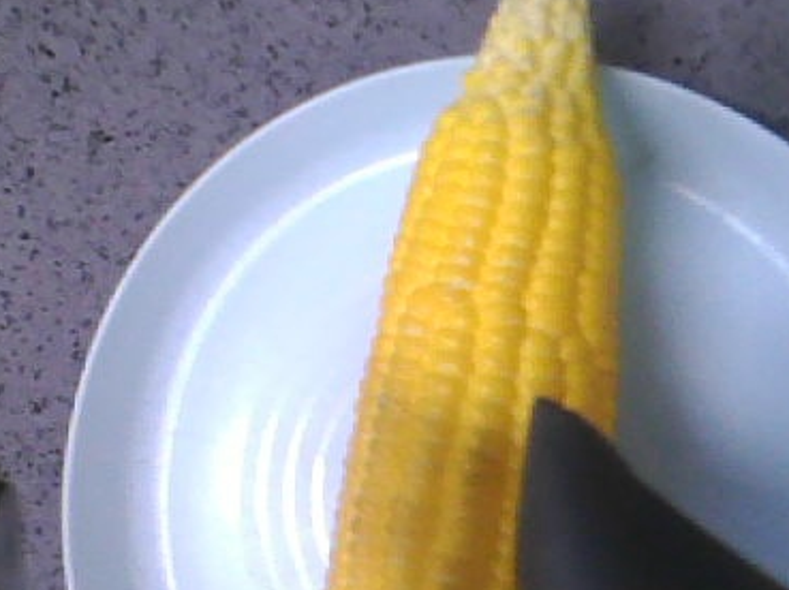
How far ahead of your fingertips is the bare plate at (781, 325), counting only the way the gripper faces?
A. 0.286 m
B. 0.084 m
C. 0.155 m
B. 0.084 m
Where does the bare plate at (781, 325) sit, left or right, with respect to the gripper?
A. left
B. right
B. right
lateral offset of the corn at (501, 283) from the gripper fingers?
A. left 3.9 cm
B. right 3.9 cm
B. right 3.9 cm
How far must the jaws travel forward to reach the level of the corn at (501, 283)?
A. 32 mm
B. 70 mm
B. 70 mm
